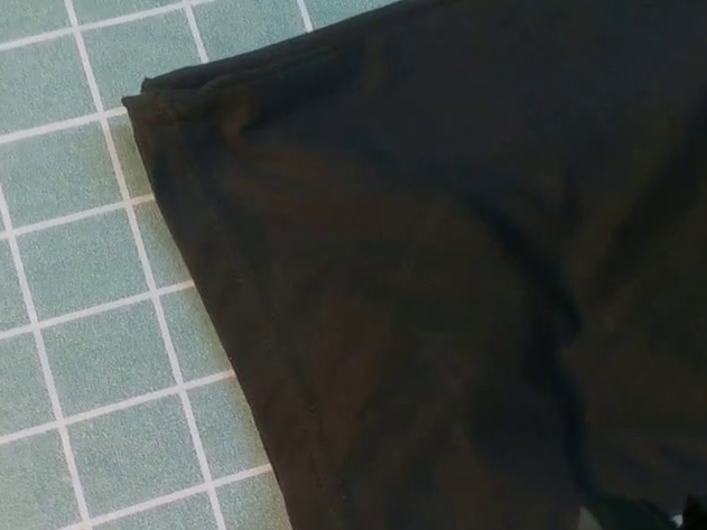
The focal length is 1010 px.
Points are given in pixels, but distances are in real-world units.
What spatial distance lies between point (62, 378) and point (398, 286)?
13.5cm

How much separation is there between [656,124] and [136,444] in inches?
9.86

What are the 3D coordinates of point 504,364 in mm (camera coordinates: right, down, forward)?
(59, 39, 398)

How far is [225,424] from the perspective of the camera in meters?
0.384

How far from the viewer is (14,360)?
378 mm

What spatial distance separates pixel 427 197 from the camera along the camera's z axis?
0.413m

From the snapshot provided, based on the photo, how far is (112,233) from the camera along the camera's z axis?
1.303 feet

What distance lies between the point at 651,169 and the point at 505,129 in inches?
2.44

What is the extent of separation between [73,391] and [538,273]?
0.619 ft

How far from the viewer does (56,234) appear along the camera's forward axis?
394 millimetres

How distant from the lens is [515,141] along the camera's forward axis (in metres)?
0.427

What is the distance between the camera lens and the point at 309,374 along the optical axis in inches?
15.29

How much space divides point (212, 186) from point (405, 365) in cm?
10.3

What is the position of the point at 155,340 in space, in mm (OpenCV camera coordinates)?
(-77, 29, 388)

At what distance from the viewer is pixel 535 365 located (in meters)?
0.400

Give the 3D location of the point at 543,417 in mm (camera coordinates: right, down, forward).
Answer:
(73, 59, 394)

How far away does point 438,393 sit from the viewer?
39.1 cm

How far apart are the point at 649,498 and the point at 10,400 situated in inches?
9.71
